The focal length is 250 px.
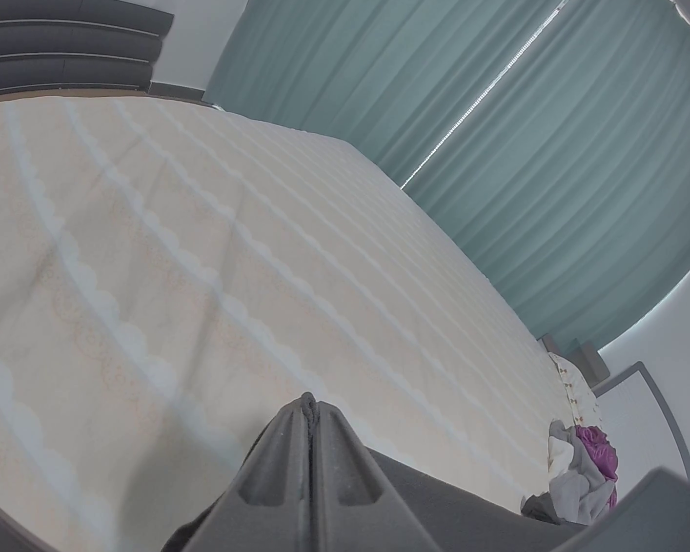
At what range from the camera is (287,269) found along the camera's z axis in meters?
0.257

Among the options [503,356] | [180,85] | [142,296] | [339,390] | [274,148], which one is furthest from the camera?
[180,85]

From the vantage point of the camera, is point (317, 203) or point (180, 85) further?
point (180, 85)

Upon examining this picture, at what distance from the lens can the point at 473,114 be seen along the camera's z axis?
1.123 meters

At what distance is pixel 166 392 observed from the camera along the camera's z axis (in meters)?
0.114

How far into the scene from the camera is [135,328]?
0.401ft

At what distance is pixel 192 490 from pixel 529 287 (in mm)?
1708

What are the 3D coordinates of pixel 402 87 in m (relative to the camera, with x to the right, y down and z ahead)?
(0.342, -1.027, 1.188)

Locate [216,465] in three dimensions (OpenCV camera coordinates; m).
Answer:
(-0.068, 0.106, 0.107)

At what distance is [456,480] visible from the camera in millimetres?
214

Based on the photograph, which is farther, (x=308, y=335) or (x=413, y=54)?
(x=413, y=54)

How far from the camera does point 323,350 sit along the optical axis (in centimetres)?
21.8

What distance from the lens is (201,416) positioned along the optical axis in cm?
12.0

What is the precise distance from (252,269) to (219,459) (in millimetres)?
159

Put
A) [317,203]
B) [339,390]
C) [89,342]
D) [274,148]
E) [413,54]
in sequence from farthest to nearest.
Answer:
[413,54] > [274,148] > [317,203] > [339,390] > [89,342]

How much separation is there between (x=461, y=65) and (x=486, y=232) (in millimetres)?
906

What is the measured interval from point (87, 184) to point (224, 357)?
202 mm

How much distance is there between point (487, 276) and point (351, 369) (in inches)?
55.95

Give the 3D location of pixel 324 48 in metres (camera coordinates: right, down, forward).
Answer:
(-0.080, -1.394, 1.226)

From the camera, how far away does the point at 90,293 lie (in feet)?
0.364

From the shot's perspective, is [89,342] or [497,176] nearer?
[89,342]

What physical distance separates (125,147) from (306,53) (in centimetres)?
165.1

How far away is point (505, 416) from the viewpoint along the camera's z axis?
0.378 meters
